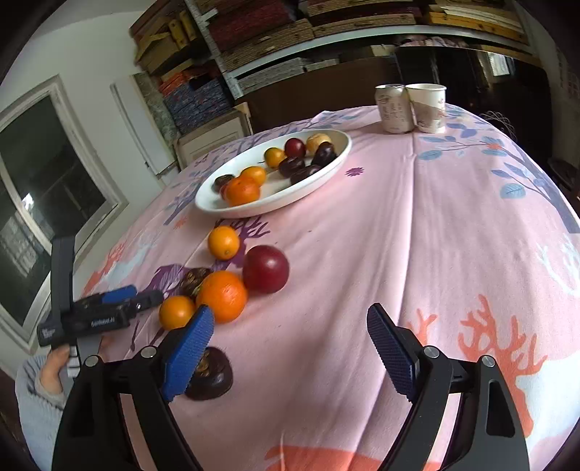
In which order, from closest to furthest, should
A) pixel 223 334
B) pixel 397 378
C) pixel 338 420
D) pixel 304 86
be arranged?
pixel 397 378 < pixel 338 420 < pixel 223 334 < pixel 304 86

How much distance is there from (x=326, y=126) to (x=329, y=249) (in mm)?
385

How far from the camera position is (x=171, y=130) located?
134.7 cm

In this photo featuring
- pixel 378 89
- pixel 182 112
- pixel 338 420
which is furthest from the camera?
pixel 182 112

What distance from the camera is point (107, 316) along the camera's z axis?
0.146 meters

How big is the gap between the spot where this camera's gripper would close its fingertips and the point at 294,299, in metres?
0.047

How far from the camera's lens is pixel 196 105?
1229mm

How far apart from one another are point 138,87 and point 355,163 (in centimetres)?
170.1

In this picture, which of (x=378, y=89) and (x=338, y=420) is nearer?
(x=338, y=420)

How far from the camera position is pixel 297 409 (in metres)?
0.110

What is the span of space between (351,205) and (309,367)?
0.169m

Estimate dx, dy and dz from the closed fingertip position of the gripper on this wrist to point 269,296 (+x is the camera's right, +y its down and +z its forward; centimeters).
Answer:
(-2.0, 0.6, 5.8)

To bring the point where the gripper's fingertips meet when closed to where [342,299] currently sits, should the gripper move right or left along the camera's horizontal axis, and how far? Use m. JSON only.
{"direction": "right", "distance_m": 0.036}

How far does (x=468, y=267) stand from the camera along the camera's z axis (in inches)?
5.07

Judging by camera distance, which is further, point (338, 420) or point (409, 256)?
point (409, 256)

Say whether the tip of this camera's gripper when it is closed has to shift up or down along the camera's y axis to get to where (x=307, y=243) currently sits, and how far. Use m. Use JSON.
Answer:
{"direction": "up", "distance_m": 0.040}

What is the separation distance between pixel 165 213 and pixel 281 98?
968mm

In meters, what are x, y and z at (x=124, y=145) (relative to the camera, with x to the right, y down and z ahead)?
(-1.093, -0.669, 1.044)

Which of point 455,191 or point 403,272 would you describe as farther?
point 455,191

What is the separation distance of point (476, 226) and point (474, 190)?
0.185 ft

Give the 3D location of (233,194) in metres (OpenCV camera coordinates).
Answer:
(-0.071, -0.065, 0.265)

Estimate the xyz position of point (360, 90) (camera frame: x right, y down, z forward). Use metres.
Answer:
(0.344, -0.780, 0.872)

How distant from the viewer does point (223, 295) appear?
162mm

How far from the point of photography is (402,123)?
1.032 ft

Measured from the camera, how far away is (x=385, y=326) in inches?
3.45

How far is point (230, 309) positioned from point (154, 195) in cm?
152.2

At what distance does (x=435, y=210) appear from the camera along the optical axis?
0.179 meters
